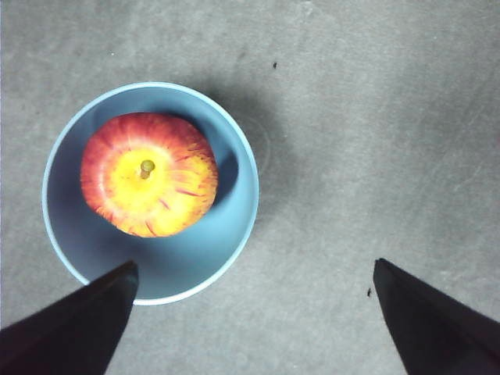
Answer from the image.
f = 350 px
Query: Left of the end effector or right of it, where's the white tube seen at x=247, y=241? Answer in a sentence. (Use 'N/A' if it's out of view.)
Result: N/A
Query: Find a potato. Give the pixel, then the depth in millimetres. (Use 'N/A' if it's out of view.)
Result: N/A
